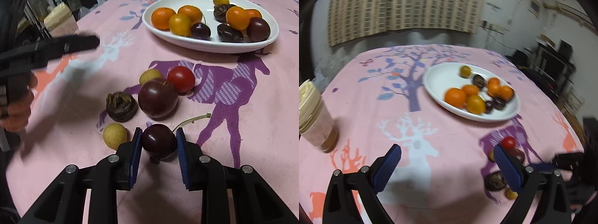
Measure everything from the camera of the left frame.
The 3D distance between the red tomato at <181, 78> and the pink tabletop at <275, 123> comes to 11.4 cm.
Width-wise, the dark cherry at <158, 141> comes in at 2.7 cm.
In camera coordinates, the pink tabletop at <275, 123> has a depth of 11.1 cm.
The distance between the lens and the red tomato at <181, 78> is 14.6 cm.
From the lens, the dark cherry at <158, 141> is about 10.7 cm away.
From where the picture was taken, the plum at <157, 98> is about 12.7 cm away.
